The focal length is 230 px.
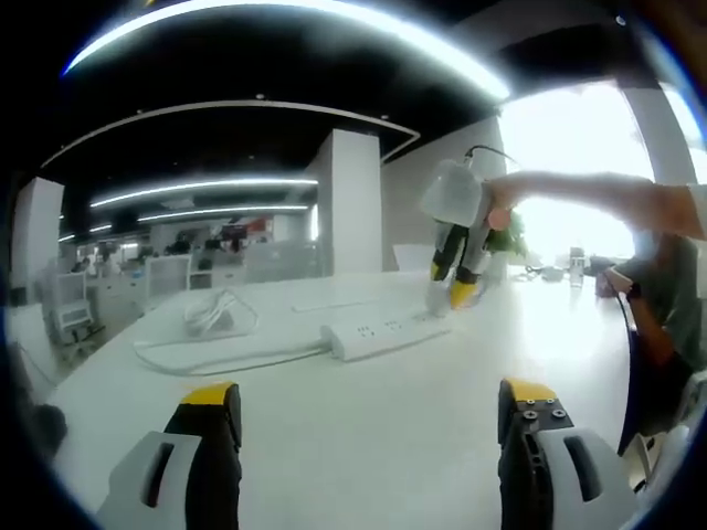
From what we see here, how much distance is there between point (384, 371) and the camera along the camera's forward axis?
250mm

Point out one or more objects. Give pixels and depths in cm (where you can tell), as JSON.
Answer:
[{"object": "power strip", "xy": [381, 334], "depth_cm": 30.3}, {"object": "person", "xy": [657, 298]}]

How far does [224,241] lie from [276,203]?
1.296 metres

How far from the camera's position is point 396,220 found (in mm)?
3690

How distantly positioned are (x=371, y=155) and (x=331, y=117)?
0.749 metres

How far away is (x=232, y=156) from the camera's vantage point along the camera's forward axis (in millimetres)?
2904

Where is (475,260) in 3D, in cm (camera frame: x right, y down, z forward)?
(14.7, -2.3, 28.3)

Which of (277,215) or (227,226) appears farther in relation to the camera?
(277,215)

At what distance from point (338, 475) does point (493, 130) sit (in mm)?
2853

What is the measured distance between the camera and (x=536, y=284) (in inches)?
29.13

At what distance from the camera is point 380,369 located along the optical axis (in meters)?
0.254

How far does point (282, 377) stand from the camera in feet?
0.768

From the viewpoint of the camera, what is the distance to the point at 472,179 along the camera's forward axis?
23.0 cm

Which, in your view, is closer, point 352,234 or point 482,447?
point 482,447

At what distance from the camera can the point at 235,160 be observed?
120.43 inches

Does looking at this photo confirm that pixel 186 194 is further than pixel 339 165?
Yes

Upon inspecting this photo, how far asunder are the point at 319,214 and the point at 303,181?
140.4cm

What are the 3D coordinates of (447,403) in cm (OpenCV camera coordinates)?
(7.6, 11.3, 17.9)
